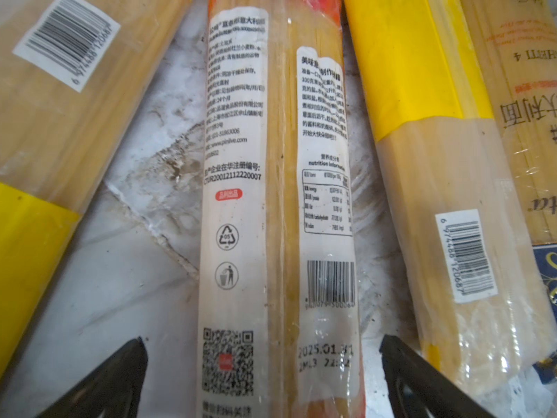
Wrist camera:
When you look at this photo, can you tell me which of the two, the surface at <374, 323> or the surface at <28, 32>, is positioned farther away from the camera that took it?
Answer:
surface at <374, 323>
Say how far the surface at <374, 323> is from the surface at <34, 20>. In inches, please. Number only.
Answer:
8.6
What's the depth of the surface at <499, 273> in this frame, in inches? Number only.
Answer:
5.0
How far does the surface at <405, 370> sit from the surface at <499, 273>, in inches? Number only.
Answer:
3.4
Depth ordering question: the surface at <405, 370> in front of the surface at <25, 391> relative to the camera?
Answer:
Yes
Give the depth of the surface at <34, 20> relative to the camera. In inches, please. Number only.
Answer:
3.9
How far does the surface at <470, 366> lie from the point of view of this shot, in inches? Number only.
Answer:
4.6
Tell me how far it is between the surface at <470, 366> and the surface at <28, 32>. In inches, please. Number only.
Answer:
9.6
